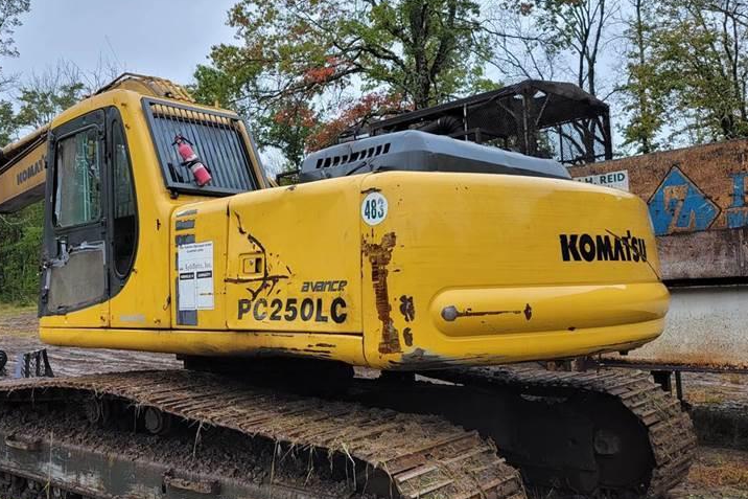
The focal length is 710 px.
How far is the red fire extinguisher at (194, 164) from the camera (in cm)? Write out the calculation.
Opposite edges: (175, 136), (207, 185)
True size ~ 36.2 cm
Size in the image = sqrt((207 - 175)**2 + (185 - 136)**2) = 59 px
Distance = focal length * true size / size in the image = 710 * 36.2 / 59 = 435.6 cm
